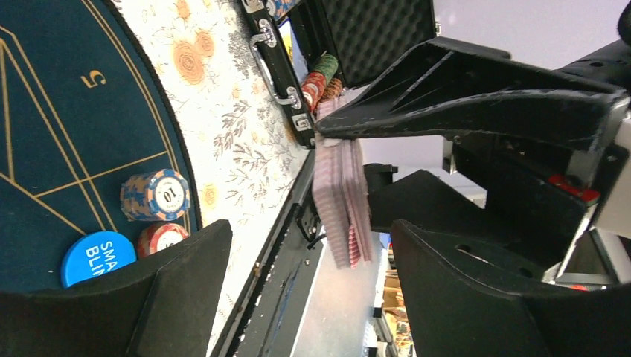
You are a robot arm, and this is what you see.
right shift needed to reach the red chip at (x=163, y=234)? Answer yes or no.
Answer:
no
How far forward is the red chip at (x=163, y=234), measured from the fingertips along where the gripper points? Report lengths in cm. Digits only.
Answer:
5.3
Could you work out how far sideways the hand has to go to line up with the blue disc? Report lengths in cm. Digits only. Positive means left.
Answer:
15.2
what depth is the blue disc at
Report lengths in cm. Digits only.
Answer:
22.6
